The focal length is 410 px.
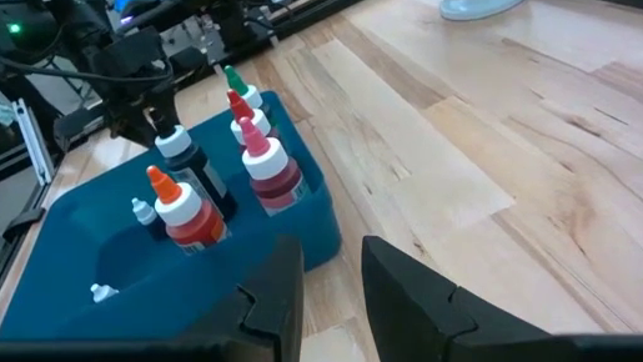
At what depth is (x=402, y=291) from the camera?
0.08 meters

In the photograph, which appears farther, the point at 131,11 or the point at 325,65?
the point at 131,11

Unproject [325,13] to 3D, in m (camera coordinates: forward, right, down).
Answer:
(0.696, 0.005, -0.287)

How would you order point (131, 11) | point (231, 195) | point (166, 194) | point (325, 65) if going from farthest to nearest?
point (131, 11), point (325, 65), point (231, 195), point (166, 194)

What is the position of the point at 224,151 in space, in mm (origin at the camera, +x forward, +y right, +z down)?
(411, -100, -30)

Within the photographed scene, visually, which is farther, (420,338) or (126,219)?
(126,219)

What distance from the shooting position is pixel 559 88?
0.36 meters

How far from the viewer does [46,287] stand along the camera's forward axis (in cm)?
31.3

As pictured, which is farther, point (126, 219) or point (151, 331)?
point (126, 219)

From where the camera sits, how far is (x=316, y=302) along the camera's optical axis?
0.28m

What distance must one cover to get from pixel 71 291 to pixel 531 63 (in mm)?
469

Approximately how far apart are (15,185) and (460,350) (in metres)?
0.80

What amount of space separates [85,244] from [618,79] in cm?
49.5

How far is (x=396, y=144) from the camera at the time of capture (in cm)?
37.7

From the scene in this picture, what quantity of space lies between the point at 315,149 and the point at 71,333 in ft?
0.86

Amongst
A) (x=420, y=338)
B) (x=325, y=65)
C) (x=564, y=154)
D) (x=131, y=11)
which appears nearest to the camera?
(x=420, y=338)

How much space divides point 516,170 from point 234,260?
0.21m

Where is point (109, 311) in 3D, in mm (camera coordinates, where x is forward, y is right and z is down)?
(257, -140, 86)

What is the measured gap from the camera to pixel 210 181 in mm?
347

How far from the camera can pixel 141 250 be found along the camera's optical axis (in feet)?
1.28

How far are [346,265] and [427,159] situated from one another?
118 mm

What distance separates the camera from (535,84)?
14.65 inches

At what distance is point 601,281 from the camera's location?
0.23m
